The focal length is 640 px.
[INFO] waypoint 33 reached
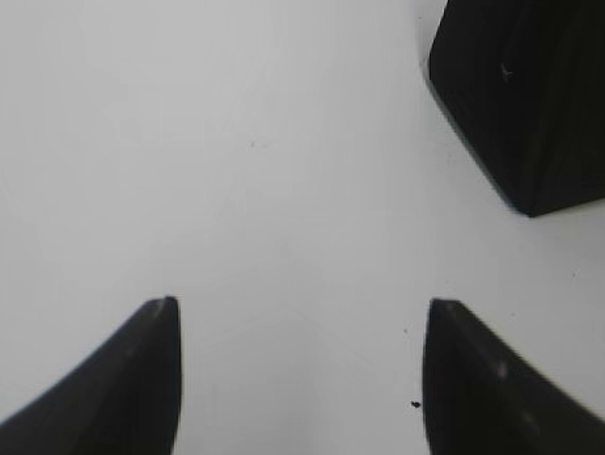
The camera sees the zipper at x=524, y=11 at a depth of 34.2 centimetres.
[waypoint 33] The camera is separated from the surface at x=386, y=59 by 49.0 centimetres.
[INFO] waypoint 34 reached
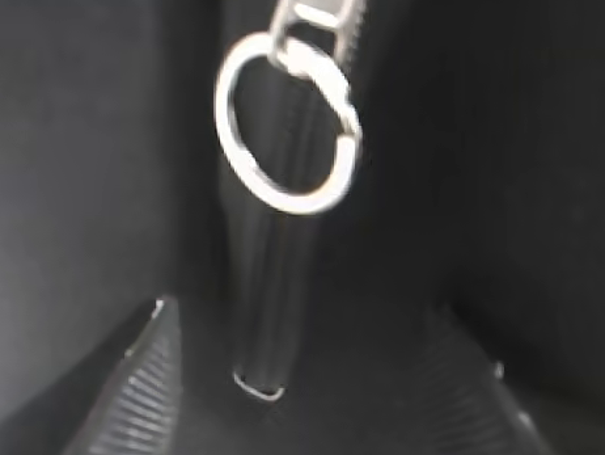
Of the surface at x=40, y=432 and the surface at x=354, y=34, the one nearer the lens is the surface at x=40, y=432.
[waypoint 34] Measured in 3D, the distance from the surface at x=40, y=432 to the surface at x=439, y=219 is 7.0 centimetres.
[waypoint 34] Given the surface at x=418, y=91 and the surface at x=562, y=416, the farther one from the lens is the surface at x=418, y=91.
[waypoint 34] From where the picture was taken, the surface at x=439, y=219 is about 11.4 centimetres away.
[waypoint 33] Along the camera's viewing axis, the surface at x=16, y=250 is 38.1 centimetres out.
